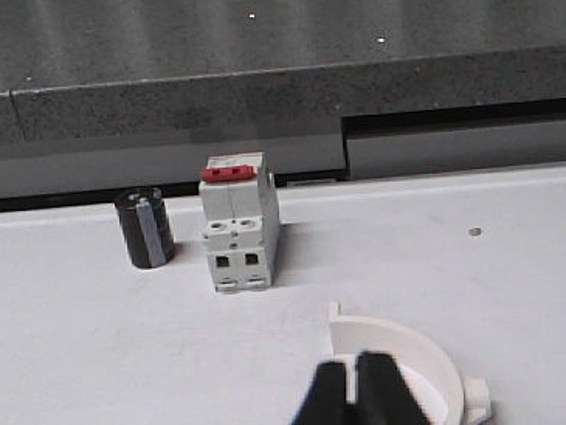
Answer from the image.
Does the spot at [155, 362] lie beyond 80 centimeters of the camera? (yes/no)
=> no
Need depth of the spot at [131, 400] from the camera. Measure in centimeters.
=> roughly 39.8 centimeters
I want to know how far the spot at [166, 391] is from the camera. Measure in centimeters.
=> roughly 39.9 centimeters
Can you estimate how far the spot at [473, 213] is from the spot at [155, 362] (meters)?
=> roughly 0.231 meters
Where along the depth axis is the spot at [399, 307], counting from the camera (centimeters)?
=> roughly 43.1 centimeters
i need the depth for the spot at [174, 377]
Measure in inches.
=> roughly 16.1 inches
